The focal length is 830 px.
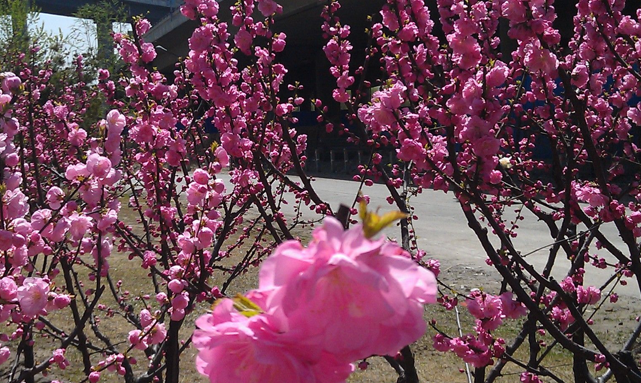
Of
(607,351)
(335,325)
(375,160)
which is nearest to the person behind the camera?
(335,325)

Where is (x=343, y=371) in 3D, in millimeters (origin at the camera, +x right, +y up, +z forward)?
(25, -200, 915)

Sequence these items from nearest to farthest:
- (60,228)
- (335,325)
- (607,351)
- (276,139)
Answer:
(335,325) < (607,351) < (60,228) < (276,139)

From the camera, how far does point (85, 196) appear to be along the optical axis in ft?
12.6

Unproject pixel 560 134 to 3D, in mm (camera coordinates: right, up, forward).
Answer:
(1008, 237, 3596)

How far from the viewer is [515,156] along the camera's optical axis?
519 cm

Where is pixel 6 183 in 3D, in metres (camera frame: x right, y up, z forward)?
(-1.22, 0.03, 3.13)

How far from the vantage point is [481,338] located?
10.6 ft

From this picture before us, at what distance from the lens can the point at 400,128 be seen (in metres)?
3.56

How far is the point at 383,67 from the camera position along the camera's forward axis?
3987 mm

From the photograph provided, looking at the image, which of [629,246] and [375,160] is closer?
[629,246]

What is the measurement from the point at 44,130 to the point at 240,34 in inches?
242

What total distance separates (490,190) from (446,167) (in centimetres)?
75

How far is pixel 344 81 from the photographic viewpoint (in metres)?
4.87

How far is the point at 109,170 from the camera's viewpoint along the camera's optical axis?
3.79 m

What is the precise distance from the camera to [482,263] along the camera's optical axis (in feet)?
37.9

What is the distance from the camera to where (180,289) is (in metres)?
3.76

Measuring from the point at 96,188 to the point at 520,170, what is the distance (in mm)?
2203

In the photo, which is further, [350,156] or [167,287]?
[350,156]

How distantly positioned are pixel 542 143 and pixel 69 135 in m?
10.3

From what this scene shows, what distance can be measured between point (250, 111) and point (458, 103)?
1.86 m

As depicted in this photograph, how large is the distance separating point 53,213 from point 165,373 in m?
2.53

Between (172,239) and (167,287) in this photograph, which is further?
(172,239)
